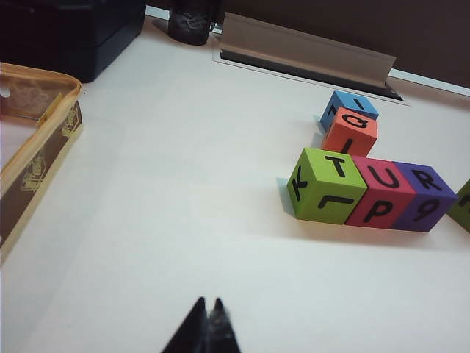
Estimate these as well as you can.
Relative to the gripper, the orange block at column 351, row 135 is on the right.
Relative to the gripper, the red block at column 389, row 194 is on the right.
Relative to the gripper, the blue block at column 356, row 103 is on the right.
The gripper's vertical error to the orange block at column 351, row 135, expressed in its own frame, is 2.7 inches down.
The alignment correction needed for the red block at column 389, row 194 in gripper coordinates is 5.7 inches to the right and 3.3 inches down.
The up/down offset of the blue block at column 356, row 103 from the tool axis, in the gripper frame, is 2.1 inches down.
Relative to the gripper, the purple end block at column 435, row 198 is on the right.
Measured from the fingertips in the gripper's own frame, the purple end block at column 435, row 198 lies 7.6 inches to the right, 3.7 inches down and 8.2 inches forward.
